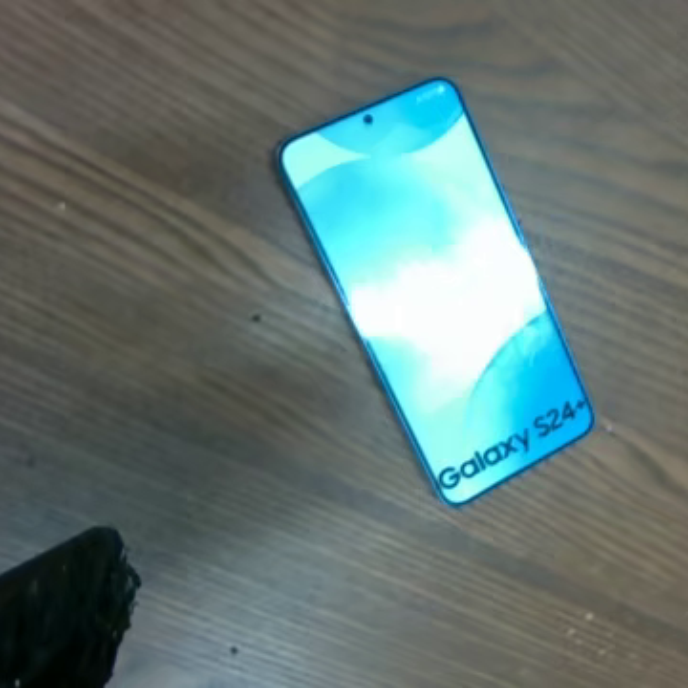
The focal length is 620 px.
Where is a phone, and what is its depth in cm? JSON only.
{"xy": [387, 172], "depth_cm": 23.1}
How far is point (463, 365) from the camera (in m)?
0.246
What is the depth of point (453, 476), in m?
0.251
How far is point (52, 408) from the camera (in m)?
0.218
